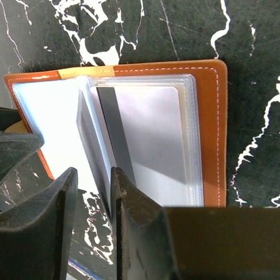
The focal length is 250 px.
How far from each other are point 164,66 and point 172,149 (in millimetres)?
46

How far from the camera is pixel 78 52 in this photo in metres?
0.15

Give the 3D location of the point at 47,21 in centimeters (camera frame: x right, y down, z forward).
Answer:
(-5.6, -7.2, 14.7)

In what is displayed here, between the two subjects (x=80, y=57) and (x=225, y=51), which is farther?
(x=80, y=57)

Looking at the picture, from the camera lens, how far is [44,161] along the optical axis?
22.0cm

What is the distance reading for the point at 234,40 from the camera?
0.11m

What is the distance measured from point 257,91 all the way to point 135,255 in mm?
94

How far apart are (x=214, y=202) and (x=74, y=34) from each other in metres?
0.13

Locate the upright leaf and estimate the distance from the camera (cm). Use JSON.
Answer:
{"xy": [87, 134], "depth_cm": 15.4}

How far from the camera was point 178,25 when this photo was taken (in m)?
0.12

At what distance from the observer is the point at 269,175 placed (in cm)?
13.6

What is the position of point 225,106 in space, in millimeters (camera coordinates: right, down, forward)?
(38, -15, 120)

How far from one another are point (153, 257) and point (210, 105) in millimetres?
89

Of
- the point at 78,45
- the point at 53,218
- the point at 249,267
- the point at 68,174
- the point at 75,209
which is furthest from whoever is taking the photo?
the point at 75,209

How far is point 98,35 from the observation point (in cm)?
13.7

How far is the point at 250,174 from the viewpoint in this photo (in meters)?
0.14

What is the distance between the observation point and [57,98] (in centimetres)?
16.3

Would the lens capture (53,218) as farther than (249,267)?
Yes
